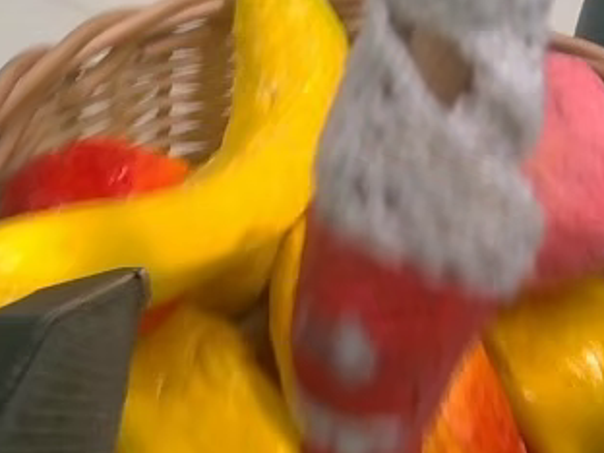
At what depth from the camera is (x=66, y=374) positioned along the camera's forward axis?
77mm

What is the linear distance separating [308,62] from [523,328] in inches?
3.59

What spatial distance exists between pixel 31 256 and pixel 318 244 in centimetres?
8.6

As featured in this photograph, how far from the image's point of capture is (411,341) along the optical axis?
0.221 ft

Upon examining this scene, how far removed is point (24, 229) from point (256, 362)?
0.063m

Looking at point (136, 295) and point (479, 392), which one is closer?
point (136, 295)

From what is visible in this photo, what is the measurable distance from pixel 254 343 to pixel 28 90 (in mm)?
89

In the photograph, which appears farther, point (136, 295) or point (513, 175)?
point (136, 295)

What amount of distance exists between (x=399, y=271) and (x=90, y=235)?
9.5cm

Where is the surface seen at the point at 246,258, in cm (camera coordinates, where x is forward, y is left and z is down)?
(17.8, 1.2, 0.7)

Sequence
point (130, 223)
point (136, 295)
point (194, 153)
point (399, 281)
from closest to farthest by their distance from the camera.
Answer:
point (399, 281) → point (136, 295) → point (130, 223) → point (194, 153)

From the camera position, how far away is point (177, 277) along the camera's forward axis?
6.27 inches

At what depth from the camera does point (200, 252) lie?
165 mm

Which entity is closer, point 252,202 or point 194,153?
point 252,202

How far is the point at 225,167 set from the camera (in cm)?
18.8

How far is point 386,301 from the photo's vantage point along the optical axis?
65 millimetres

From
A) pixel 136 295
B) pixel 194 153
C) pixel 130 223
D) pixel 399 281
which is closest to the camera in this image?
pixel 399 281

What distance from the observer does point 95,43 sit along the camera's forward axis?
0.735ft

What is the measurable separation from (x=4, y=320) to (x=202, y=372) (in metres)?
0.096

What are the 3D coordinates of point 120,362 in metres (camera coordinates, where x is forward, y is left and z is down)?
(0.093, 0.021, 0.016)

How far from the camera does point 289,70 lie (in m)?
0.208

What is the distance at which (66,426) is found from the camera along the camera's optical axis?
77 millimetres

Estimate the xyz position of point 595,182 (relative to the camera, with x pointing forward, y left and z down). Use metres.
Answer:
(0.176, -0.069, -0.010)
